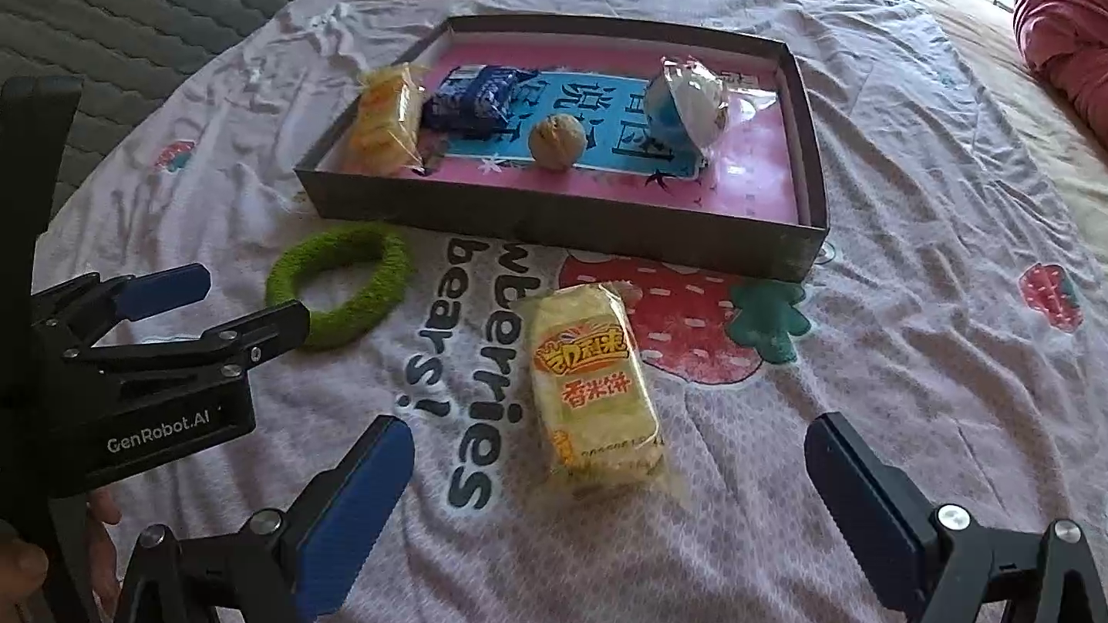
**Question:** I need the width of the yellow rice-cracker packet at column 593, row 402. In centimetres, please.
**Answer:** 4

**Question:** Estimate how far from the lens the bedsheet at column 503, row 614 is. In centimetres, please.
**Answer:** 12

